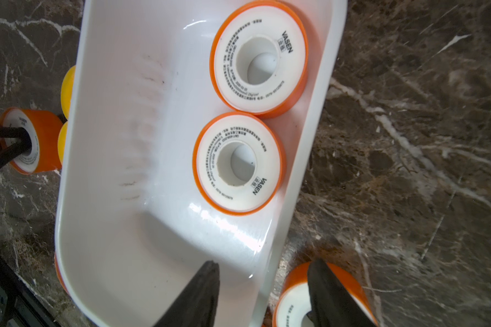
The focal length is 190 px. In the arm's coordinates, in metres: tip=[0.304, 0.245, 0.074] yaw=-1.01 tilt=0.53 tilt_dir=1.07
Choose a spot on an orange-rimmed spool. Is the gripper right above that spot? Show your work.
Orange-rimmed spool: at (263, 28)
Going straight down, the gripper lands at: (264, 269)
Error right in the picture ~ -0.012 m
Error up in the picture ~ 0.137 m
Picture right, in the arm's axes = (cos(yaw), sin(yaw)) = (cos(-1.01), sin(-1.01)) = (0.532, -0.847)
Picture up, in the arm's axes = (-sin(yaw), cos(yaw)) = (0.847, 0.532)
Move = error right * picture right + error up * picture up = -0.012 * (0.532, -0.847) + 0.137 * (0.847, 0.532) = (0.110, 0.083) m
New position = tip + move = (0.304, 0.245) + (0.110, 0.083) = (0.414, 0.328) m
Distance to move = sqrt(0.110**2 + 0.083**2) = 0.138 m
Lined up (within 0.02 m)? 0.138 >= 0.02, so no
